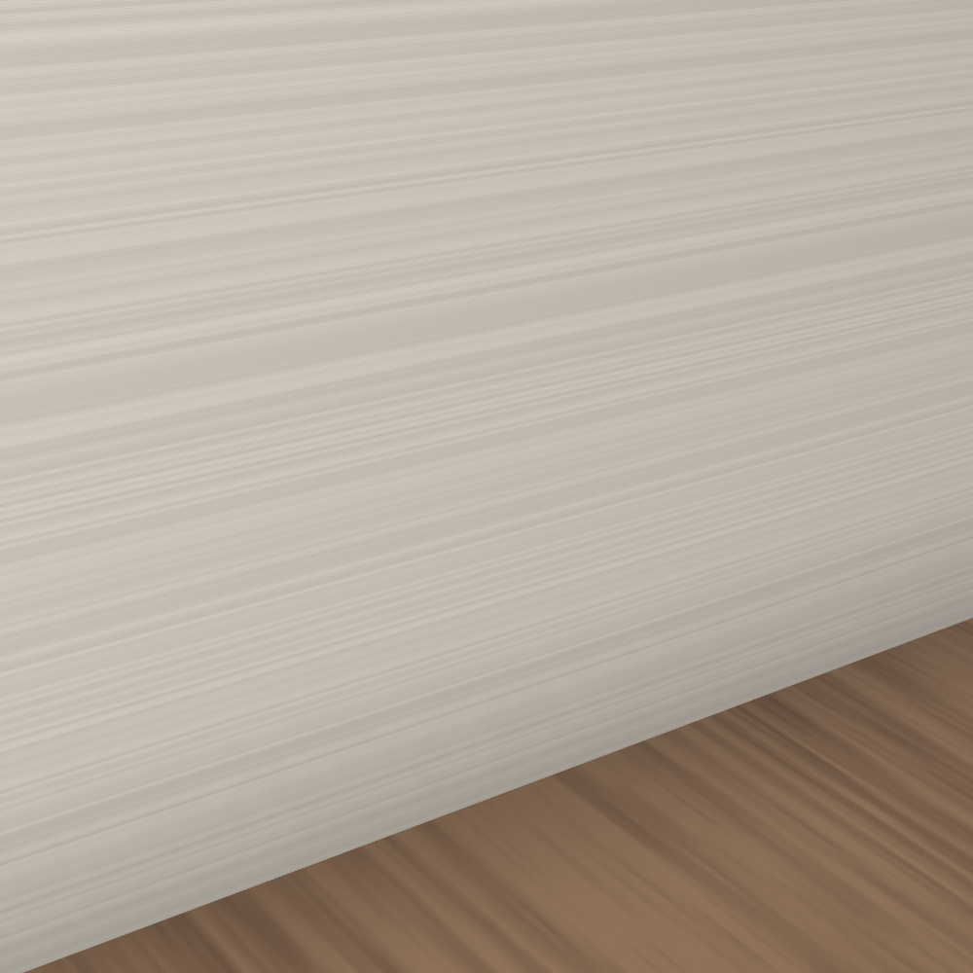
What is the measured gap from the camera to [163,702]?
0.28 m

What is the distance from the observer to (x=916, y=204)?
35.3 cm

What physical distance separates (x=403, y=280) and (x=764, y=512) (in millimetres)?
98

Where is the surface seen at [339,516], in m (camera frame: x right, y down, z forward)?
(-0.022, 0.004, 0.292)

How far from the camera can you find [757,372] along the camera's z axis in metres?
0.34

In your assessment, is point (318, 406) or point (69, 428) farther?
point (318, 406)

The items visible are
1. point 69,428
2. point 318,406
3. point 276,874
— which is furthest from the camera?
point 276,874

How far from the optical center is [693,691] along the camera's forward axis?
0.36m

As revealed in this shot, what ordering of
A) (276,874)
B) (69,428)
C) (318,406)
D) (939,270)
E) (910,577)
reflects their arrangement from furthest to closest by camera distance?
1. (910,577)
2. (939,270)
3. (276,874)
4. (318,406)
5. (69,428)

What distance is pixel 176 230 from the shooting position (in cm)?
25.9

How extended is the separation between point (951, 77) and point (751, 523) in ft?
0.28

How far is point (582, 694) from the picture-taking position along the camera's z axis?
338mm

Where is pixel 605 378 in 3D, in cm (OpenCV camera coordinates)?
(1.9, -1.8, 31.7)

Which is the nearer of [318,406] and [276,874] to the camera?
[318,406]

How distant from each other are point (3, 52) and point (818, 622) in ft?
0.65

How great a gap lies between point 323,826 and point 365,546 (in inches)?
1.85

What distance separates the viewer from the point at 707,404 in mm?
335

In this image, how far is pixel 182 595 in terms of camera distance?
0.28 m

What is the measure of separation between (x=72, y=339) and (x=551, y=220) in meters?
0.08

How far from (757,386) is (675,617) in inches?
1.70

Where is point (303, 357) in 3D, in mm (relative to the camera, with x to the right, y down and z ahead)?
(-26, -18, 278)

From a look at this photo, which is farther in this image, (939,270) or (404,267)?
(939,270)

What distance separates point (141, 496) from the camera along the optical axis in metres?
0.27
